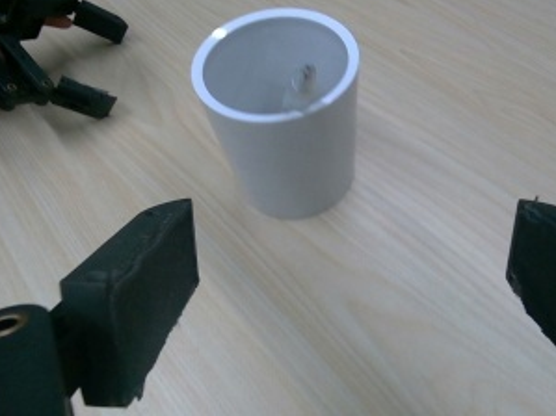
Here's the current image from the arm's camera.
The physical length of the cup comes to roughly 124mm.
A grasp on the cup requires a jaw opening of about 76mm.
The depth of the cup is 185mm.
